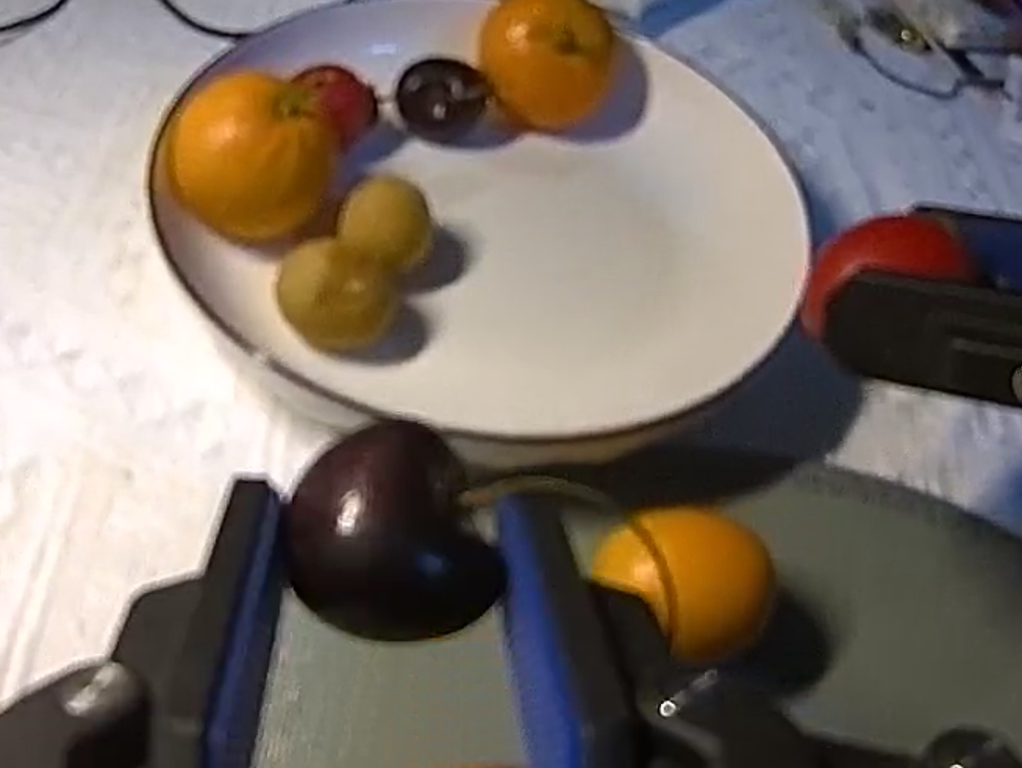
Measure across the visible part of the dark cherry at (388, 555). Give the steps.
Physical size ≈ 2.7 cm
Edges: (340, 440), (424, 641)
Size in the image = √((424 − 340)² + (641 − 440)²) = 218 px
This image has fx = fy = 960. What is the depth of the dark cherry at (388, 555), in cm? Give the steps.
Depth = focal length × physical size / size in the image = 960 × 2.7 / 218 = 11.9 cm
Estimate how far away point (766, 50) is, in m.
0.360
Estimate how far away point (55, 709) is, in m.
0.075
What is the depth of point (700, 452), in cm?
22.1
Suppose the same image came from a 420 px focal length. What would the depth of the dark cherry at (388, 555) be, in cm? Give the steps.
Depth = focal length × physical size / size in the image = 420 × 2.7 / 218 = 5.2 cm
